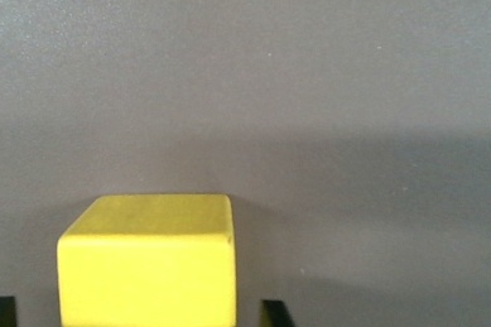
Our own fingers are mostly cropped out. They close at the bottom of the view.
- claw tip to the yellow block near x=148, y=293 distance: 3 centimetres
